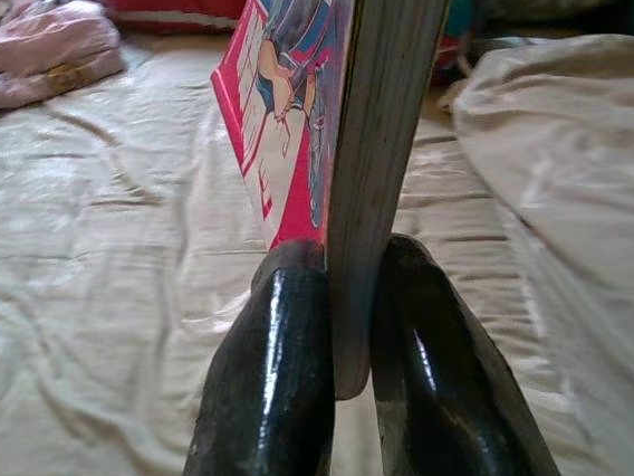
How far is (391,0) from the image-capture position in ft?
0.19

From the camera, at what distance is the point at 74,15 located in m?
0.89

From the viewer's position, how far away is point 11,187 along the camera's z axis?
2.100 feet

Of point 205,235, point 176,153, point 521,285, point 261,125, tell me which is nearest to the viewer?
point 261,125

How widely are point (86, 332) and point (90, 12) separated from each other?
74.3 centimetres

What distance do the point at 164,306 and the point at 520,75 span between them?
53.5cm

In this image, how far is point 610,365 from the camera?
1.072 feet

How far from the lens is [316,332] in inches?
2.50

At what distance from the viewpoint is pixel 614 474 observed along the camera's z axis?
11.65 inches

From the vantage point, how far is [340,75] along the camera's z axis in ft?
0.21

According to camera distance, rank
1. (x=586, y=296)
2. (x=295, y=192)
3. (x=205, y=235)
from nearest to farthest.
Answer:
(x=295, y=192)
(x=586, y=296)
(x=205, y=235)

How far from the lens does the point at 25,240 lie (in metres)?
0.56

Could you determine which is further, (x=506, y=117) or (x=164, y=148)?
(x=164, y=148)

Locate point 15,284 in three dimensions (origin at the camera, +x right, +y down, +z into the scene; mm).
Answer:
(-343, 52, 503)

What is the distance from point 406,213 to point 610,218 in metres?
0.23

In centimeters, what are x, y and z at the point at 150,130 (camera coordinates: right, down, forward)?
(-28.0, -18.0, 74.1)

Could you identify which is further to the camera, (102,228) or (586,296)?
(102,228)

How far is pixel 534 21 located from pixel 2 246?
3.345ft

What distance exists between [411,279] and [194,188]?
23.15 inches

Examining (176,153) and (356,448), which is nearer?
(356,448)

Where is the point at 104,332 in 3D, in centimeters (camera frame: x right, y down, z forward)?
(-21.5, 9.5, 45.0)

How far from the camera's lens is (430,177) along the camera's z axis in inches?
24.10

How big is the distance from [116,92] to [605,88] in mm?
809
